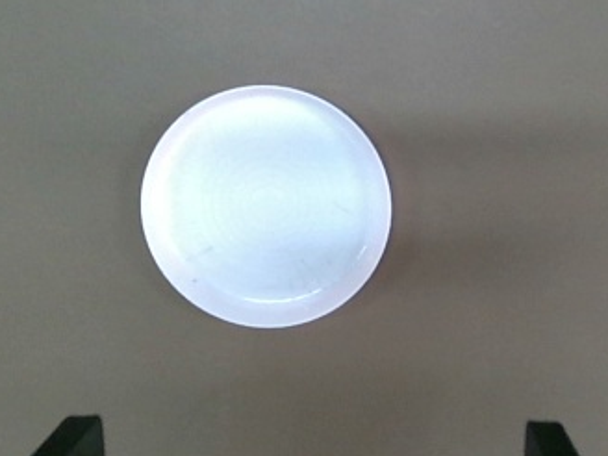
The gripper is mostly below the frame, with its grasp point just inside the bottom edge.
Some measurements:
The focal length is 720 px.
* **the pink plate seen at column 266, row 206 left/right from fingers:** left by 2.5 inches
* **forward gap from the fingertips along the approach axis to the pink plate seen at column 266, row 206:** 15.0 inches
